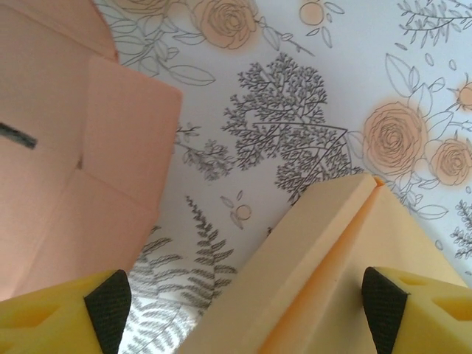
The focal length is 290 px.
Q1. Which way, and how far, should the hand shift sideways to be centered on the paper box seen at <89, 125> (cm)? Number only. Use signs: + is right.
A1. -5.5

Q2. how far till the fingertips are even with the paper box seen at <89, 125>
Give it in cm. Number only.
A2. 3.0

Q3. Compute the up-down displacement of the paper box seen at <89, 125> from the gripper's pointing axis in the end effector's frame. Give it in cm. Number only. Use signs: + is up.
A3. 4.4

